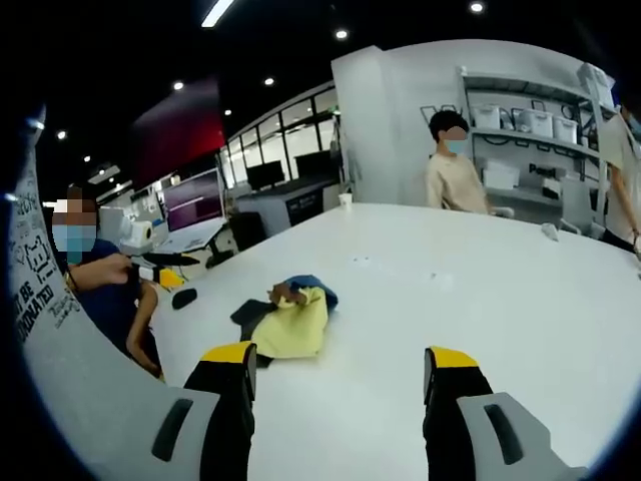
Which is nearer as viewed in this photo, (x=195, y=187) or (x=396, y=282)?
(x=396, y=282)

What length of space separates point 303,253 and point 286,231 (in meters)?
0.274

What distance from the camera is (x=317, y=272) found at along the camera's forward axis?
570mm

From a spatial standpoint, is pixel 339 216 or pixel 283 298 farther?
pixel 339 216

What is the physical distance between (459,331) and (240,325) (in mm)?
432

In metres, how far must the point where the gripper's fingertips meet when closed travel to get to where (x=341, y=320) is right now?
0.275

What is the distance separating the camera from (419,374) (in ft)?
0.824

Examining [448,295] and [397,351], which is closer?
[397,351]

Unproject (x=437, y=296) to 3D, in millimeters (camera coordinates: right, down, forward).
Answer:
(218, 93, 391)

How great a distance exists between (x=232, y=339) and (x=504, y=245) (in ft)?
2.511

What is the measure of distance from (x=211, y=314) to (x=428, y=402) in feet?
1.770

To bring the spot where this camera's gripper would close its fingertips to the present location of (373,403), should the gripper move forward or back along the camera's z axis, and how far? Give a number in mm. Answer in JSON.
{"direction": "forward", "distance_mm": 100}

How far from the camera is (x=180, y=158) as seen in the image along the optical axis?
642 millimetres

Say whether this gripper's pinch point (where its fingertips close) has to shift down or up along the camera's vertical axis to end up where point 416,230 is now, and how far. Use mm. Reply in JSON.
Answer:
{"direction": "up", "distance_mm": 124}

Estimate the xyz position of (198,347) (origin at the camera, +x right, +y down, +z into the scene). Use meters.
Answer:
(-0.285, 0.209, 0.363)

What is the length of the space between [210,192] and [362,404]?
0.945 metres

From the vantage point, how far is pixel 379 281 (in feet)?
1.579

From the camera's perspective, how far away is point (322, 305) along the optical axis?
1.226ft

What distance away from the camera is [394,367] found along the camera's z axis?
274 mm

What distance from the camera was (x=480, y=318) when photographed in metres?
0.305

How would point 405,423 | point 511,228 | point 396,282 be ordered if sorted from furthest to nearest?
point 511,228, point 396,282, point 405,423

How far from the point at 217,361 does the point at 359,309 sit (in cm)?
35.7

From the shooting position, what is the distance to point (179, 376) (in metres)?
0.287

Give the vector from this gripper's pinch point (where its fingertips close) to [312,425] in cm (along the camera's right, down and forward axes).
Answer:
(-3.4, 17.4, 8.2)

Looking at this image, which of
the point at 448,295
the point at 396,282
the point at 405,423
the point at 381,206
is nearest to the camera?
the point at 405,423

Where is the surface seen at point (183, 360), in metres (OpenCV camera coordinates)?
(-0.310, 0.232, 0.327)

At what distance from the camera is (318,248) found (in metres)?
0.713
